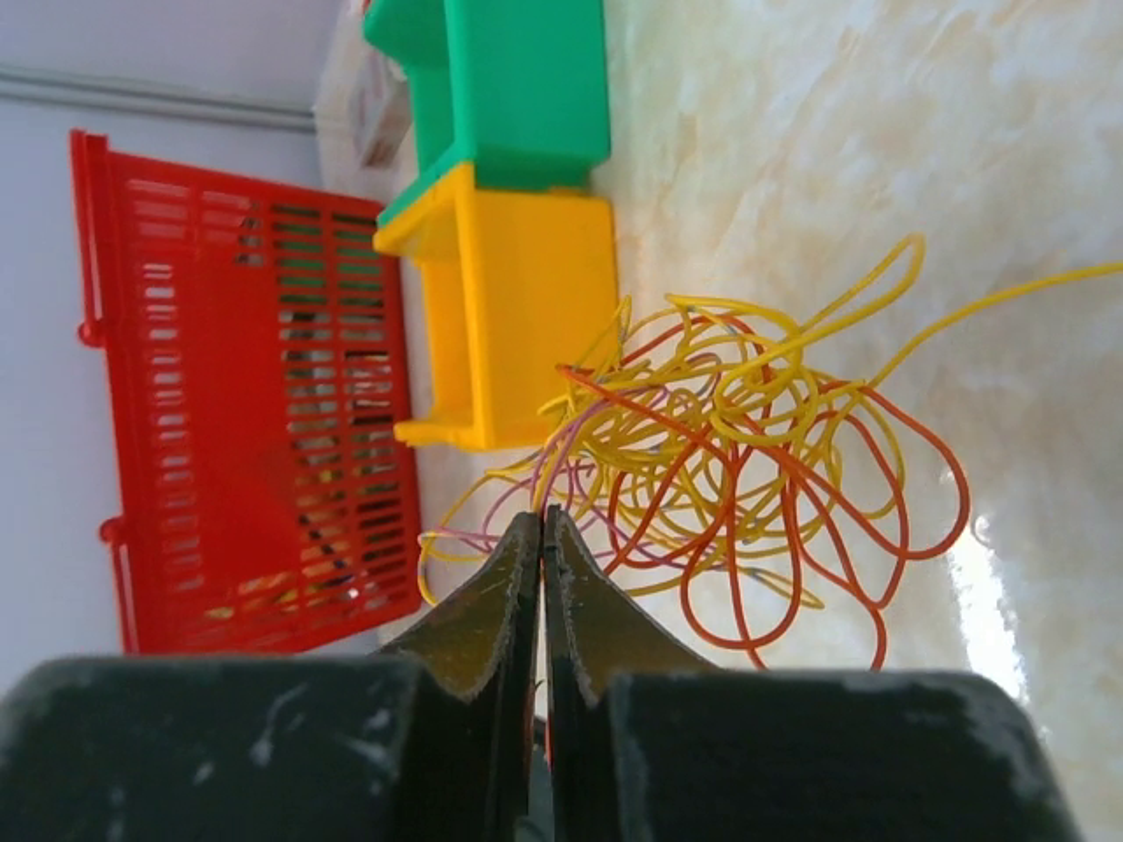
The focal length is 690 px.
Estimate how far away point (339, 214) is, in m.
0.592
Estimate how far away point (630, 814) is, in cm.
3.0
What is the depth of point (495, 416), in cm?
29.2
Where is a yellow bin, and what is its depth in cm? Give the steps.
Position in the image: (516, 267)
Endpoints: (490, 190), (508, 445)
Apparent size = √((508 - 490)² + (445 - 190)²) = 256 px
Actual size ≈ 10.9 cm
Depth = focal length × actual size / apparent size = 690 × 10.9 / 256 = 29.4 cm
